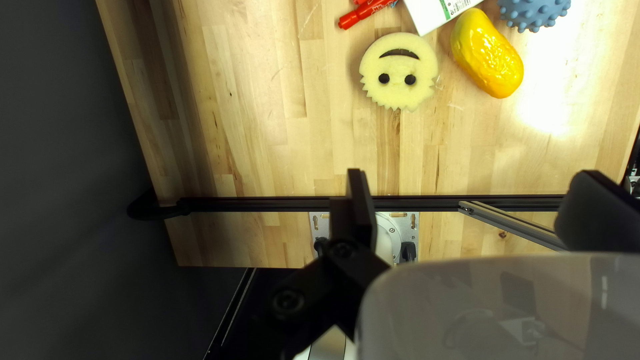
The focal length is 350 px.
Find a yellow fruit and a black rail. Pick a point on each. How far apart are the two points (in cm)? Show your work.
Yellow fruit: pixel (488, 55), depth ≈ 43.6 cm
Black rail: pixel (260, 204), depth ≈ 61.5 cm
Gap across the image ≈ 36.5 cm
Depth gap = 61.5 − 43.6 = 17.9 cm
Straight-line distance = √(gap across the image² + depth gap²) = √(36.5² + 17.9²) = 40.7 cm
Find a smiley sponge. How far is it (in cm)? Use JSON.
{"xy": [400, 70], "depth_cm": 47.0}
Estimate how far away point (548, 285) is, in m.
0.072
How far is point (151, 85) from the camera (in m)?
0.563
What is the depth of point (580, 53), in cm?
46.2
